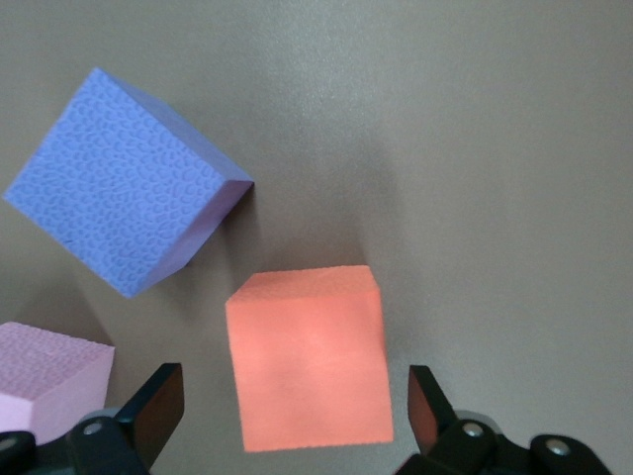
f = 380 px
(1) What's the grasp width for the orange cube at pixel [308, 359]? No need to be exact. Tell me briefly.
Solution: Width-wise, the orange cube at pixel [308, 359] comes in at 6 cm.
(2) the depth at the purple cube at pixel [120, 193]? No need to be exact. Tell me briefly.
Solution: The camera sees the purple cube at pixel [120, 193] at a depth of 14 cm.
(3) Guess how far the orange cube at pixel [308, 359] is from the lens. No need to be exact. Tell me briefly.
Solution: From the viewpoint of this photo, the orange cube at pixel [308, 359] is 15 cm away.
